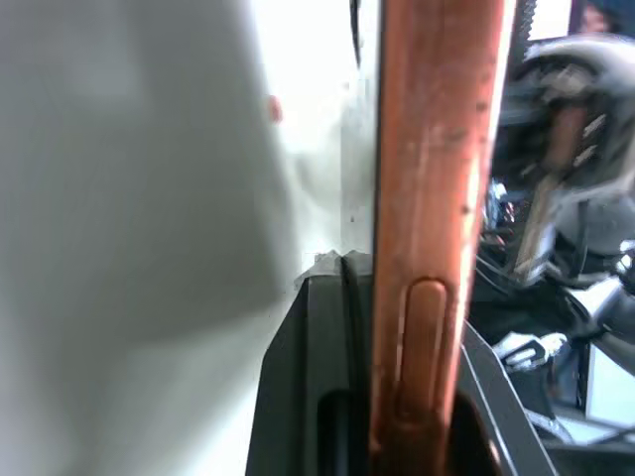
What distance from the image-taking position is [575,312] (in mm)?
871

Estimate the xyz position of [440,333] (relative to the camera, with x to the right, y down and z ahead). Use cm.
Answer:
(1.8, 1.4, 5.7)

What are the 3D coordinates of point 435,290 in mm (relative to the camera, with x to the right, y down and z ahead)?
(17, 7, 56)

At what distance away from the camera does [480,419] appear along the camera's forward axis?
5.8 cm

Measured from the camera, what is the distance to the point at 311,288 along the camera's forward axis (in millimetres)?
74

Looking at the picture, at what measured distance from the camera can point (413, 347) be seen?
5.7 centimetres

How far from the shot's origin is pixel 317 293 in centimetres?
7.3

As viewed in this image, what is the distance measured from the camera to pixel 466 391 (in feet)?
0.20

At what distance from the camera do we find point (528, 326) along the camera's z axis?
0.89 meters

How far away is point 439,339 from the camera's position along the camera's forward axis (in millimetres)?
57

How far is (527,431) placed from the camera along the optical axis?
60mm
